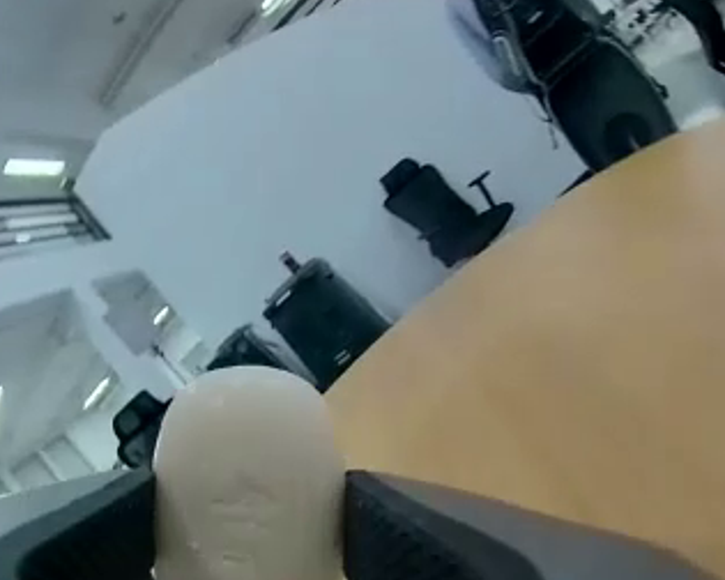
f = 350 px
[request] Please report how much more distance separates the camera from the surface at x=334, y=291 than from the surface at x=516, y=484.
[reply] 1.88 m
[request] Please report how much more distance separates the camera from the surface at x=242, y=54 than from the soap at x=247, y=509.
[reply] 2.25 m
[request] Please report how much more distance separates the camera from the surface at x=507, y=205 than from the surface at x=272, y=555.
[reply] 2.04 m
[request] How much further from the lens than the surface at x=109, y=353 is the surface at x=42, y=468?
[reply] 1.30 m
